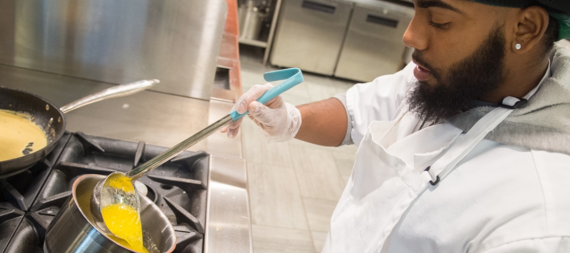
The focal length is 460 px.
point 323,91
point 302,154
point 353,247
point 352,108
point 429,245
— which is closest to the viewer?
point 429,245

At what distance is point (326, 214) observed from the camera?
2.77m

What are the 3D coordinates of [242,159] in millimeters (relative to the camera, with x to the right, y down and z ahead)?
(-123, 95, 1353)

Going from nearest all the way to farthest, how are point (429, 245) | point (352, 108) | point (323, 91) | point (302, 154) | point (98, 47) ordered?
point (429, 245) → point (352, 108) → point (98, 47) → point (302, 154) → point (323, 91)

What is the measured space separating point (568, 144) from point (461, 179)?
7.3 inches

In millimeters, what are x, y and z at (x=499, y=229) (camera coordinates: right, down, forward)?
(340, 164, 721)

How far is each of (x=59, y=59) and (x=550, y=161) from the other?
4.76 feet

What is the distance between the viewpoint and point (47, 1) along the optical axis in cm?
144

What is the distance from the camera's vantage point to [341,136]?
129 centimetres

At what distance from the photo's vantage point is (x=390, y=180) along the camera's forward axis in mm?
966

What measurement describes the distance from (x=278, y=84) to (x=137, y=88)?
58 centimetres

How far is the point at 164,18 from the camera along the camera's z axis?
59.0 inches

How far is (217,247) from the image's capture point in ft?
3.23

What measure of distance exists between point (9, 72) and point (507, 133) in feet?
4.84

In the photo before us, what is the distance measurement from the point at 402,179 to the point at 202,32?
888 millimetres

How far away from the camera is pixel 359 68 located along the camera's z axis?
4755mm

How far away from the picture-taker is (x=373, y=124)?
108 centimetres

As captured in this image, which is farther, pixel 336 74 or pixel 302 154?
pixel 336 74

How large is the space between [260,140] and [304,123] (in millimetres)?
2133

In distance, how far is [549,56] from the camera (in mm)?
880

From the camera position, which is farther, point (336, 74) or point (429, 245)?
point (336, 74)

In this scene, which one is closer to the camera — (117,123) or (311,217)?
(117,123)

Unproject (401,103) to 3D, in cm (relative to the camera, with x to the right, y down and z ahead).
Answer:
(30, -6, 118)
